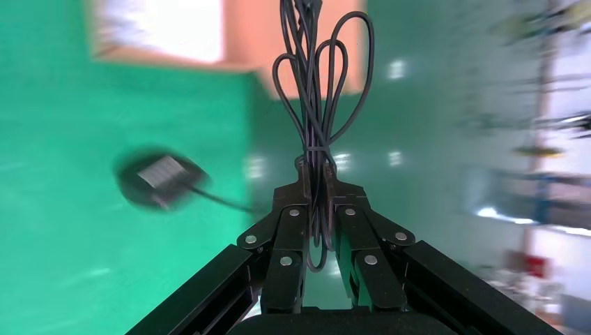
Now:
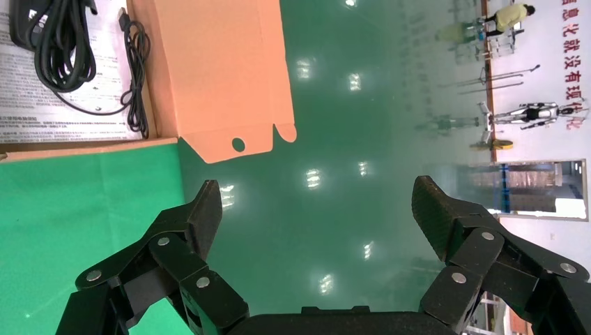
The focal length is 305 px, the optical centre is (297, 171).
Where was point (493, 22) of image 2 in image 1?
[559, 18]
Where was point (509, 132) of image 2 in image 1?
[556, 140]
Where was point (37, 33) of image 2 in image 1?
out of view
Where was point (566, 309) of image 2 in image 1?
on the gripper
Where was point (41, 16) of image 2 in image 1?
out of view
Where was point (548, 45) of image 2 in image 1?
out of view
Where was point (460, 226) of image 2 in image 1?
on the gripper
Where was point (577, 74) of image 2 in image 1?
out of view
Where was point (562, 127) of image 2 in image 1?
out of view
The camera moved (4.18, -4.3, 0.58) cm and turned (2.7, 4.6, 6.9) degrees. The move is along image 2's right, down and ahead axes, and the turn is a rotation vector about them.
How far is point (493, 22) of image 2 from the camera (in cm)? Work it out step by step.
In image 1: (559, 18)
Lens distortion: small
Corrected for the turn = (559, 18) rotated by (-2.7, -4.6, -6.9) degrees = (497, 18)
Disparity in x = 497 - 493 = 4 px, too small to triangulate
Depth by eye: about 385.0 cm
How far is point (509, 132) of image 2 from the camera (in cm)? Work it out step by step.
In image 1: (556, 140)
Lens distortion: small
Corrected for the turn = (556, 140) rotated by (-2.7, -4.6, -6.9) degrees = (511, 128)
Disparity in y = 128 - 132 = -4 px, too small to triangulate
Depth by eye: about 394.6 cm
